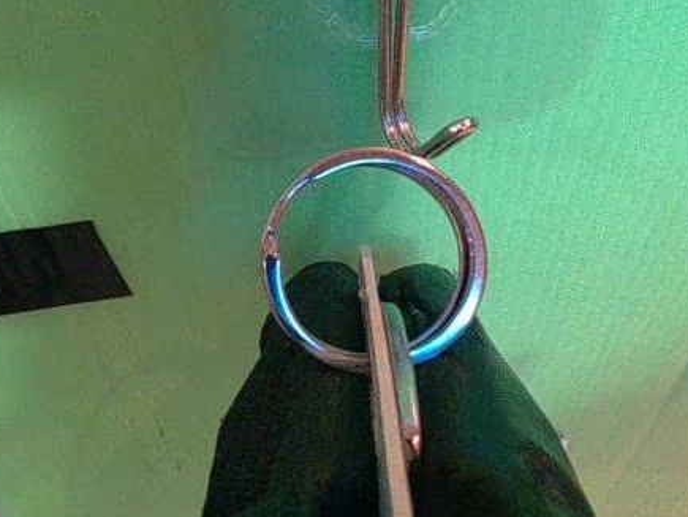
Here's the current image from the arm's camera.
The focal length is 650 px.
> Please report the distance between the lens and the surface at (563, 71). (in inches)
3.3 in
> What's the depth of the surface at (527, 312) in this frame (inches)?
4.6 in
> How far is the surface at (519, 218) from me, looking through this camera (inches)?
4.0 in
> What distance is the surface at (340, 209) from the camera at (inches)?
3.9 in
> How far is the surface at (92, 367) from where the picture was taken (inches)?
4.5 in
> Say the depth of the surface at (35, 321). (in inches)
4.1 in
> From where this photo was taken, how far away is the surface at (548, 261) (inches)?
4.3 in
> How far from the surface at (340, 209) is the surface at (527, 312) (inches)?
1.7 in
